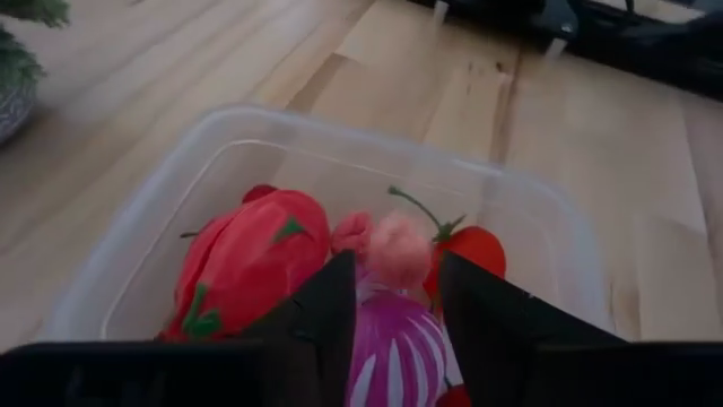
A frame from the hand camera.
### Estimate depth: the purple-striped ball at (395,351).
Its depth is about 11 cm.

### The pink berry at (395,250) is less than 30 cm from camera, true?
yes

### Is point (121,174) more remote from the camera than point (339,130)?
no

### Tell me how far it is between the purple-striped ball at (395,351) and the pink berry at (395,250).
Somewhere around 4 cm.

### Point (463,216): more than 9 cm from the lens or not?
yes

